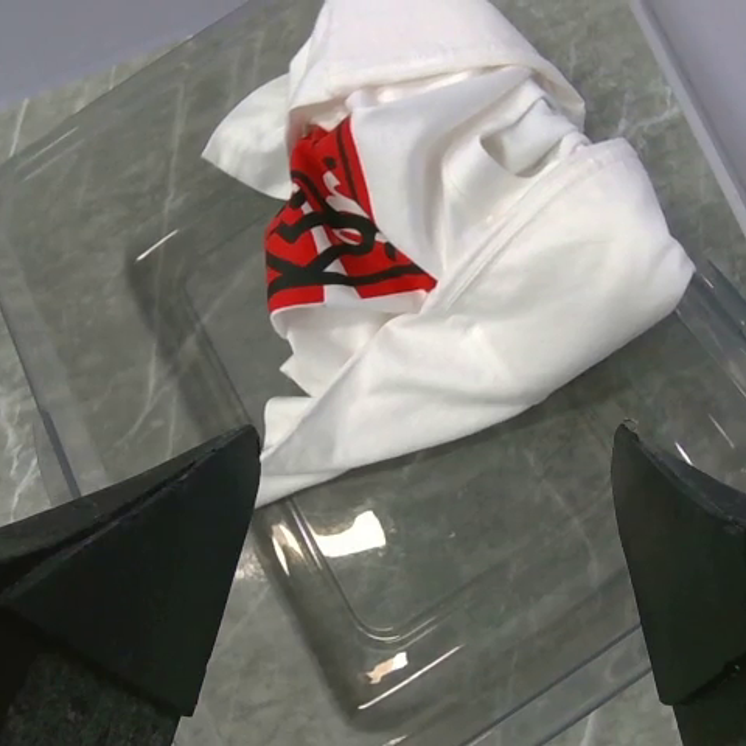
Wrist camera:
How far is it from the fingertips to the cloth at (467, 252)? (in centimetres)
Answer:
17.8
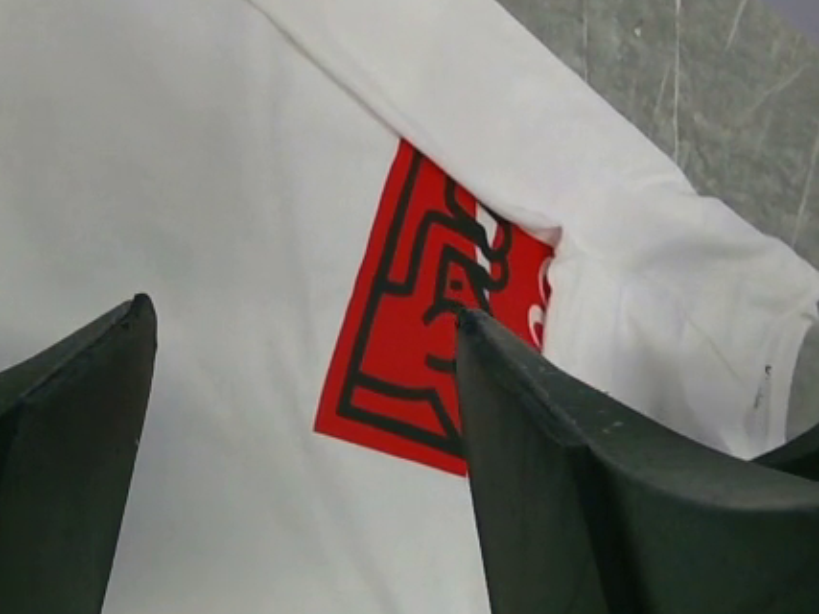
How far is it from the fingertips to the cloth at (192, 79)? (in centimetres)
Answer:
21.0
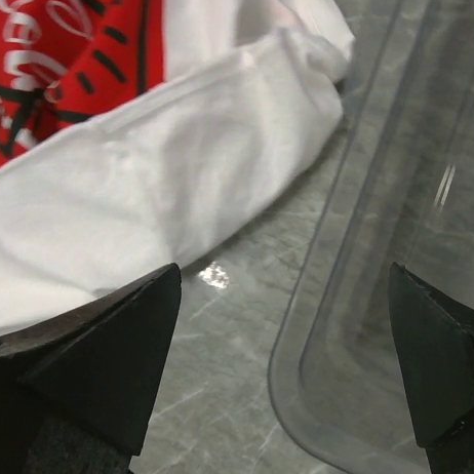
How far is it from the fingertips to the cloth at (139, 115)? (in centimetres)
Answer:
15.2
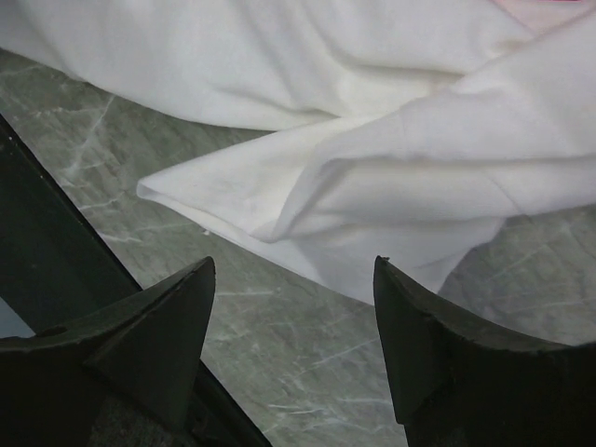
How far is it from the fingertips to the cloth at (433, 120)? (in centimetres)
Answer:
7.6
